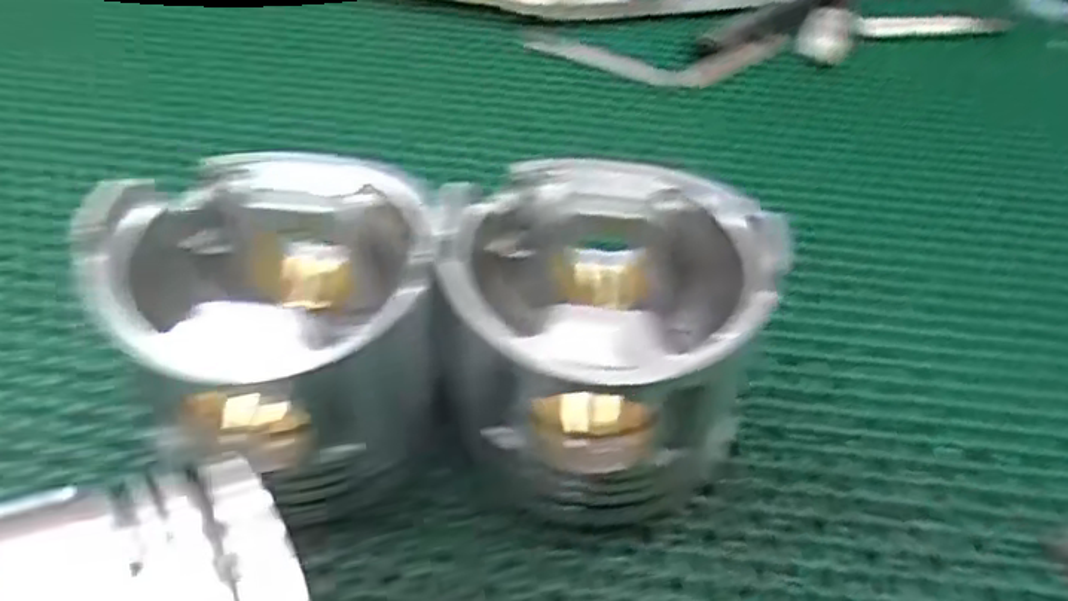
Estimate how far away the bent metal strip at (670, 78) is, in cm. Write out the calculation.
Opposite edges: (522, 45), (781, 48)
True span ≈ 16.6 cm
Span in pixels = sqrt((781 - 522)^2 + (48 - 45)^2) = 259 px
Focal length ≈ 870 px
Depth = focal length * true span / span in pixels = 870 * 16.6 / 259 = 55.8 cm
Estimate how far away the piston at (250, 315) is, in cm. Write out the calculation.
Opposite edges: (292, 152), (295, 525)
True span ≈ 13.5 cm
Span in pixels = sqrt((295 - 292)^2 + (525 - 152)^2) = 373 px
Depth = focal length * true span / span in pixels = 870 * 13.5 / 373 = 31.5 cm
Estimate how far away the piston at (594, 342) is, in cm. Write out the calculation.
Opposite edges: (609, 160), (609, 526)
True span ≈ 13.5 cm
Span in pixels = 526 - 160 = 366 px
Depth = focal length * true span / span in pixels = 870 * 13.5 / 366 = 32.1 cm
